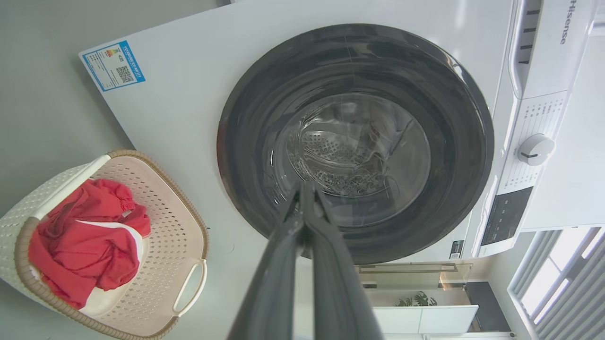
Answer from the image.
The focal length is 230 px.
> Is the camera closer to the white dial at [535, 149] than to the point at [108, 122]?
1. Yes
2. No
1
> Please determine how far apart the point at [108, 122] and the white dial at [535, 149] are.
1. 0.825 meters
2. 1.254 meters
1
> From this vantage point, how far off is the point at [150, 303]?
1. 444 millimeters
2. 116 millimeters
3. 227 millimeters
1
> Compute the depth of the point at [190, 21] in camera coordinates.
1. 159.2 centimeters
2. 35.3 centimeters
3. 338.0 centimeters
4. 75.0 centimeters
2
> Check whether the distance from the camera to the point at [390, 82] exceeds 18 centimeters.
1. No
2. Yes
2
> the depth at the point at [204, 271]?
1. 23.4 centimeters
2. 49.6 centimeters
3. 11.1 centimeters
2
